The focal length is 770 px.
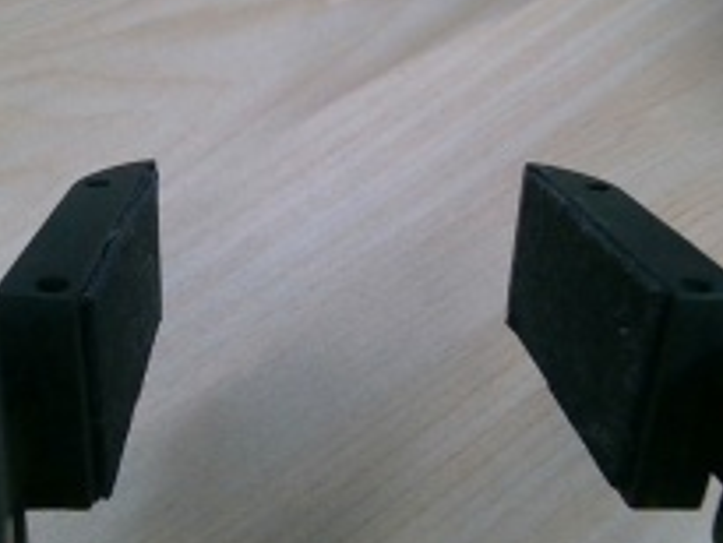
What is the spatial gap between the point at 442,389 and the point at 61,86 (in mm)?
96

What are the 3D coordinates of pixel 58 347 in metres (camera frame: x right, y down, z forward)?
(-0.027, 0.007, 0.066)

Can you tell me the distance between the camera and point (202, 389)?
12.5cm

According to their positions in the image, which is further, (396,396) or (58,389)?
(396,396)

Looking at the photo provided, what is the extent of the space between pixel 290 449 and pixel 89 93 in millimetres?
83

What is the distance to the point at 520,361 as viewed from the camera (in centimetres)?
13.4

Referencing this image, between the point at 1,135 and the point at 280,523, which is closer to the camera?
the point at 280,523

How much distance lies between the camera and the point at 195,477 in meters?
0.118

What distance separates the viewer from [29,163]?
0.461ft

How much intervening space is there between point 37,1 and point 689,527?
161 mm

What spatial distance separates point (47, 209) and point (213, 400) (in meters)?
0.048

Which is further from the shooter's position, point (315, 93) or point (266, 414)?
point (315, 93)

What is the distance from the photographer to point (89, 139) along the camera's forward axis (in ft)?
0.475

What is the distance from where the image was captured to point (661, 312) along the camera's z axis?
71 mm

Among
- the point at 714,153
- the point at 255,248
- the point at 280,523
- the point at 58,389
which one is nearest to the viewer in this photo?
the point at 58,389

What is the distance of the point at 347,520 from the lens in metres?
0.118

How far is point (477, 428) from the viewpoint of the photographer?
12.7 cm

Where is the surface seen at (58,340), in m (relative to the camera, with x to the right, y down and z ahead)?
(-0.027, 0.006, 0.065)

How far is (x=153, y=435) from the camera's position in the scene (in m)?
0.120

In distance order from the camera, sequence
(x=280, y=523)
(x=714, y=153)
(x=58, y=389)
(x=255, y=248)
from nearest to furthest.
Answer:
(x=58, y=389)
(x=280, y=523)
(x=255, y=248)
(x=714, y=153)

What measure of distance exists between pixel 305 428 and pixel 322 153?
0.180ft

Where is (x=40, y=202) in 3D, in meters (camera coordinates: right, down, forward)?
(-0.060, -0.013, 0.137)

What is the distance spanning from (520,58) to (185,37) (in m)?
0.073
